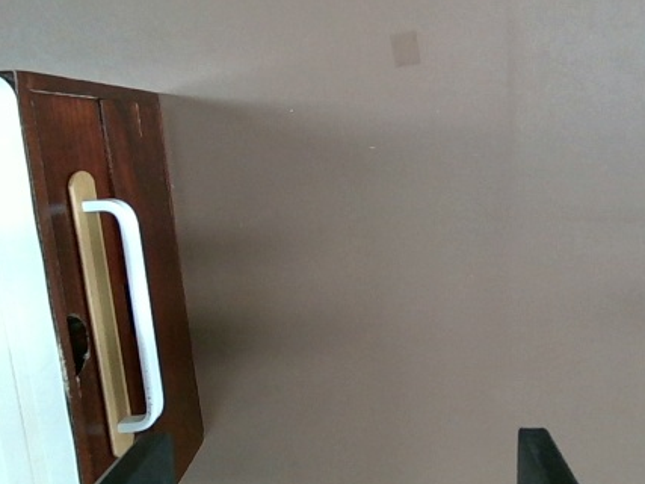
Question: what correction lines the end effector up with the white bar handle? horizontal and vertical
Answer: 169 millimetres to the left, then 24 millimetres up.

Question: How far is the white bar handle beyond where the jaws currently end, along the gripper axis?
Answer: 243 millimetres.

